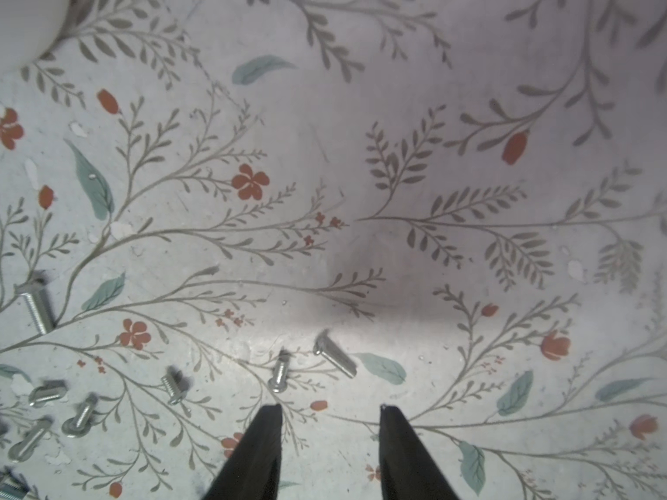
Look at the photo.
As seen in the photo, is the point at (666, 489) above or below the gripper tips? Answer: below
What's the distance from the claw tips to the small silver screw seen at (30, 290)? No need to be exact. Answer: ~14 cm
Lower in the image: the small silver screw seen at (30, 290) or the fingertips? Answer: the fingertips
